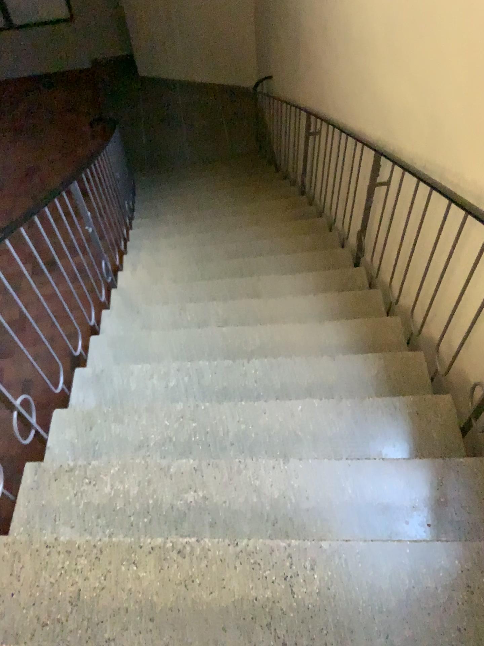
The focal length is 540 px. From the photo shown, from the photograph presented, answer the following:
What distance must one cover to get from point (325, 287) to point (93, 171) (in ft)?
5.43

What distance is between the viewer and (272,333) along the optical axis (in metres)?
2.82

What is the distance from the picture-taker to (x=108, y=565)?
1.55 metres

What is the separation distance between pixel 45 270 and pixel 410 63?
191 centimetres

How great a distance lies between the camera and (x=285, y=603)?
1471 mm

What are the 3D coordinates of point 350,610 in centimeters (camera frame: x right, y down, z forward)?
(29, 79, 145)

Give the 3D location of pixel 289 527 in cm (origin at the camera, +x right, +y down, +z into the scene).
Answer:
(15, 64, 165)

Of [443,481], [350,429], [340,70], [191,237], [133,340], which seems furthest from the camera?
[191,237]

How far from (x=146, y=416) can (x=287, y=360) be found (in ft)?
2.39

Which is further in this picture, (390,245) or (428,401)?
(390,245)

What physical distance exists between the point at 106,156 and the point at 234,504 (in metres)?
2.87

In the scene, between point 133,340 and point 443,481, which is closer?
point 443,481

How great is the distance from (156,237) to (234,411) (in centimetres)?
241

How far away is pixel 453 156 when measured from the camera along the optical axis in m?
2.23

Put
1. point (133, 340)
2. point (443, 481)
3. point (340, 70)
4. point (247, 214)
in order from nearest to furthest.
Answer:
point (443, 481)
point (133, 340)
point (340, 70)
point (247, 214)

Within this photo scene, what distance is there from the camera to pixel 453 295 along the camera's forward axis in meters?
2.37

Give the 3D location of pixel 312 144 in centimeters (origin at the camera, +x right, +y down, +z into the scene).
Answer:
(62, -148, 464)

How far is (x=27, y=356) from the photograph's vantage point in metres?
2.03

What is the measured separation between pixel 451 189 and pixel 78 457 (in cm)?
187

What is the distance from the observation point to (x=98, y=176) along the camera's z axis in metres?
3.53

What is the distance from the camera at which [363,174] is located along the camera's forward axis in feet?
11.0

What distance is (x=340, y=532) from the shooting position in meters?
1.64

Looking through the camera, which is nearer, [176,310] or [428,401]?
[428,401]
